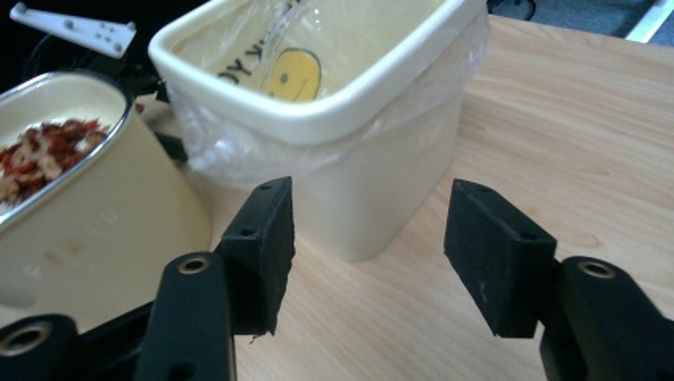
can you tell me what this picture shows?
a black two-fingered gripper is pointed at a cream bin with a clear plastic liner and a yellow smiley face inside, next to another cream container holding reddish-brown bits.
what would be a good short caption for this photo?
robot gripper facing a lined bin
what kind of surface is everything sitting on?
a light wood-grain tabletop
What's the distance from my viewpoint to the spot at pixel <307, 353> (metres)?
0.222 m.
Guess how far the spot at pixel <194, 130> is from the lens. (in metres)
0.200 m.
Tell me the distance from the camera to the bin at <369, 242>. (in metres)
0.236 m.
